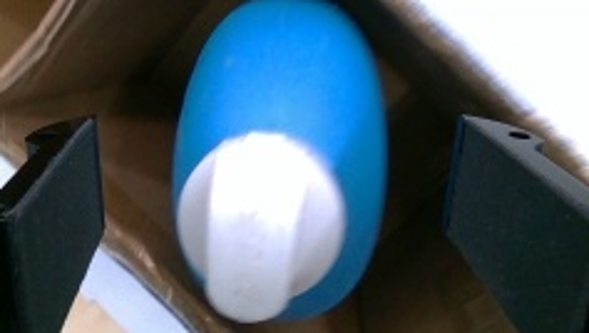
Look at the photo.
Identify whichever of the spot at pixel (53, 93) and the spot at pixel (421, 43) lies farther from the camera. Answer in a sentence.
From the camera's viewpoint, the farther of the spot at pixel (53, 93) and the spot at pixel (421, 43) is the spot at pixel (53, 93).

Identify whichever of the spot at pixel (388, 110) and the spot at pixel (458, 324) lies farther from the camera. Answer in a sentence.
From the camera's viewpoint, the farther of the spot at pixel (388, 110) and the spot at pixel (458, 324) is the spot at pixel (388, 110).

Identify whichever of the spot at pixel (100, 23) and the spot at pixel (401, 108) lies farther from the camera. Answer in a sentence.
From the camera's viewpoint, the farther of the spot at pixel (100, 23) and the spot at pixel (401, 108) is the spot at pixel (401, 108).

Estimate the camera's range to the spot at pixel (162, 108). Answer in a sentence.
The scene depth at the spot at pixel (162, 108) is 26 centimeters.

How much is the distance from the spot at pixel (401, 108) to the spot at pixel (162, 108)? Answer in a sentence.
Measured point to point, the spot at pixel (401, 108) and the spot at pixel (162, 108) are 12 centimeters apart.

